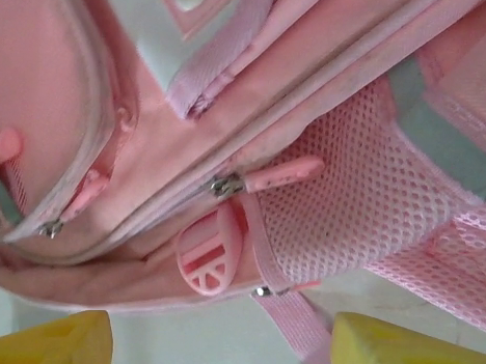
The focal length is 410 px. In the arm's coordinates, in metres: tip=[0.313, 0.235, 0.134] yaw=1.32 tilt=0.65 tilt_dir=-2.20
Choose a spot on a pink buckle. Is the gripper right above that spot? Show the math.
Pink buckle: pixel (210, 253)
Going straight down, the gripper lands at: (322, 248)
Gap right in the image ≈ -0.050 m
Gap up in the image ≈ -0.016 m
Image right, in the arm's axes = (cos(yaw), sin(yaw)) = (cos(1.32), sin(1.32)) = (0.248, 0.969)
Image up, in the arm's axes = (-sin(yaw), cos(yaw)) = (-0.969, 0.248)
Move = gap right × image right + gap up × image up = -0.050 × (0.248, 0.969) + (-0.016) × (-0.969, 0.248) = (0.003, -0.052) m
Goal = tip + move = (0.313, 0.235) + (0.003, -0.052) = (0.316, 0.183) m
Distance to move = √(0.003² + (-0.052)²) = 0.052 m
Lined up (within 0.02 m)? 0.052 ≥ 0.02, so no
